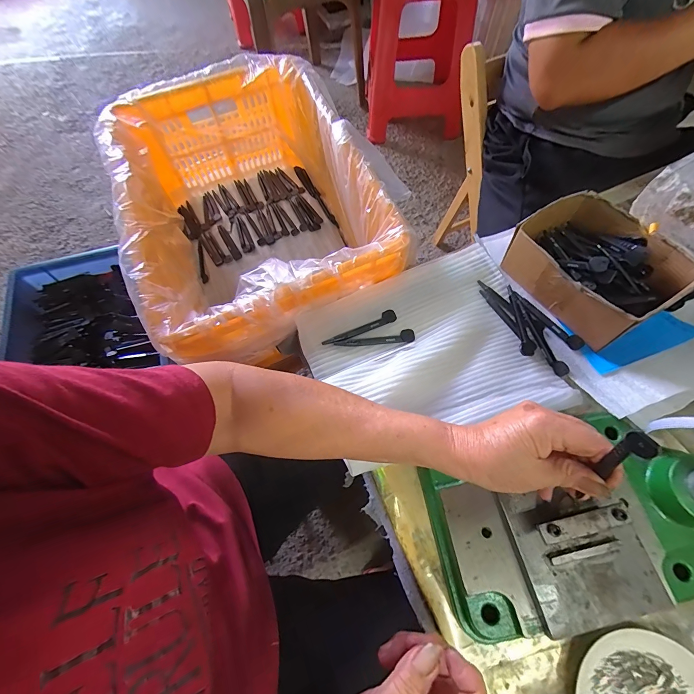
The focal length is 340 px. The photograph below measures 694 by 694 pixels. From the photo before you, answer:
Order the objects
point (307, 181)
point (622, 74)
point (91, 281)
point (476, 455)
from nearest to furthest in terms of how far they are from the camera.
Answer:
point (476, 455) < point (622, 74) < point (91, 281) < point (307, 181)

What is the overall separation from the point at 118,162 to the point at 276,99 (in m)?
0.297

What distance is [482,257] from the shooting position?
1.513 ft

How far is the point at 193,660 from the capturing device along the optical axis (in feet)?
0.724

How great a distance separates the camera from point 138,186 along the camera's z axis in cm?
48.6

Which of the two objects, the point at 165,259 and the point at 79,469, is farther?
the point at 165,259

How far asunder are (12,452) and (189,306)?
0.994 feet

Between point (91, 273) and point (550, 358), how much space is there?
82.0 centimetres

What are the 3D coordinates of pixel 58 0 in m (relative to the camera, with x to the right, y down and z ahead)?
(-0.953, -1.144, 1.133)

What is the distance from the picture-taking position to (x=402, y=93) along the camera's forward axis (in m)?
1.112

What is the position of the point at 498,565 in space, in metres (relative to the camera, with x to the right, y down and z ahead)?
(0.127, 0.184, 0.289)

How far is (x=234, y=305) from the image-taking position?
407 millimetres

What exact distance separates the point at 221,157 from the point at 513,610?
82.1cm

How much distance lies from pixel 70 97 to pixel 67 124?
0.361 ft

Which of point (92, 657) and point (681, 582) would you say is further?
point (681, 582)

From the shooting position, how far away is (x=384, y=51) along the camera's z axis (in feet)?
3.324

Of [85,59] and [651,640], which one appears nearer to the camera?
[651,640]

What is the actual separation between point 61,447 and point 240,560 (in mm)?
223

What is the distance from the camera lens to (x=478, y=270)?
0.455 meters

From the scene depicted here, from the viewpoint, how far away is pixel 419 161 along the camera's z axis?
124.9 centimetres

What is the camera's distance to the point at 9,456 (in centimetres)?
15.9

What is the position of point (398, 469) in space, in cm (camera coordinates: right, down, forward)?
(5.3, 12.7, 35.5)

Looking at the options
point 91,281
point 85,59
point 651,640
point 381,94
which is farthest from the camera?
point 85,59
